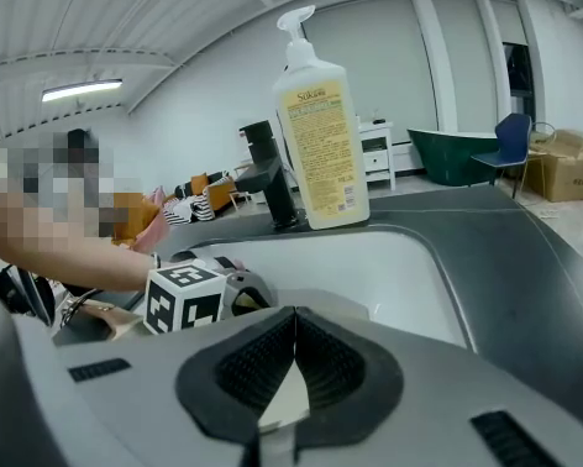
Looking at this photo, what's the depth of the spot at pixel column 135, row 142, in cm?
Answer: approximately 342.4 cm
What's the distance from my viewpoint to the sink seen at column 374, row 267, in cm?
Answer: approximately 25.3 cm
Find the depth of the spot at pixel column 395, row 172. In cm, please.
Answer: approximately 238.8 cm
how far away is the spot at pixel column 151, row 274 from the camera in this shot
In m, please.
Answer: approximately 0.181 m
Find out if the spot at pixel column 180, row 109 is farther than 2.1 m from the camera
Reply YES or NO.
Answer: YES
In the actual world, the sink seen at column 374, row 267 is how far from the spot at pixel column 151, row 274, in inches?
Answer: approximately 11.2 in
